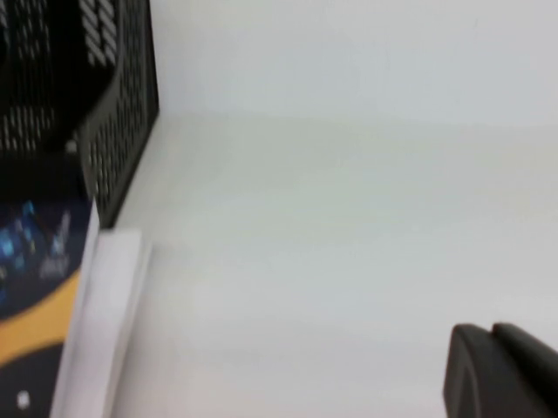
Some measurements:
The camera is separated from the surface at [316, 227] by 0.435 m.
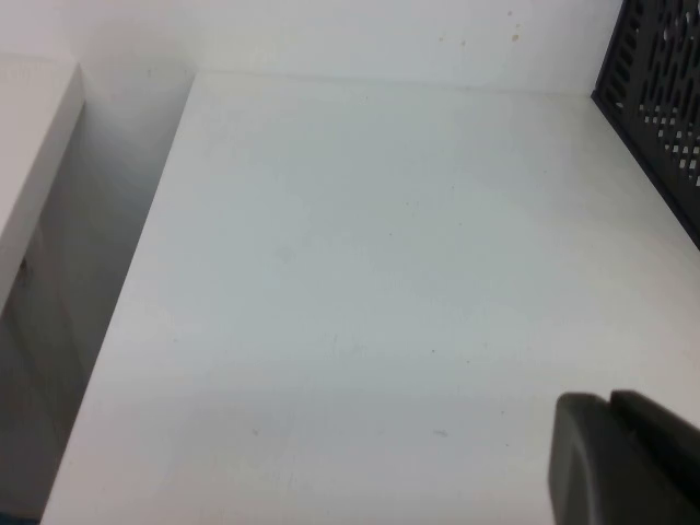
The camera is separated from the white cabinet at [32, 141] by 0.464 m.
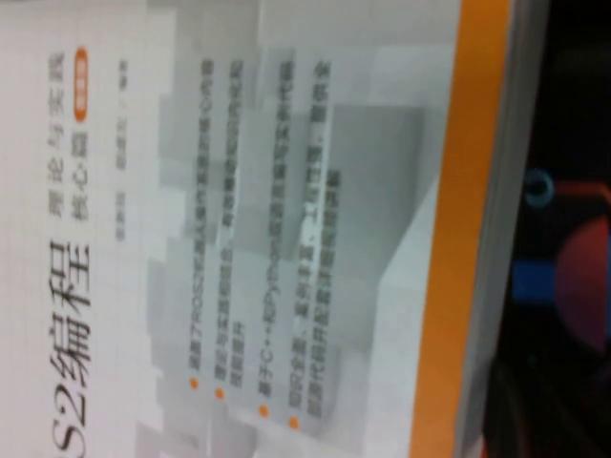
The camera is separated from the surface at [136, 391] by 0.153 m.
